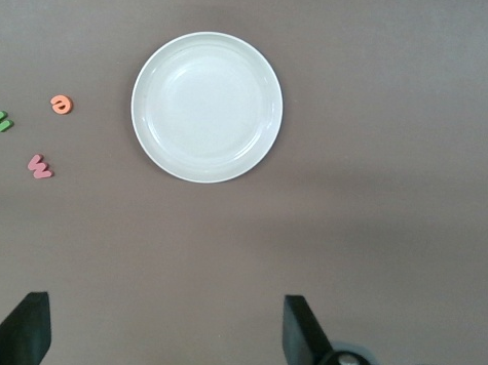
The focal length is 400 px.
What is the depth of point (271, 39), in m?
0.527
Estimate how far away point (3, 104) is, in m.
0.554
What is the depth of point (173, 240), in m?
0.588
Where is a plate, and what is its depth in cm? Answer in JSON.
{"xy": [207, 109], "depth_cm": 54.2}
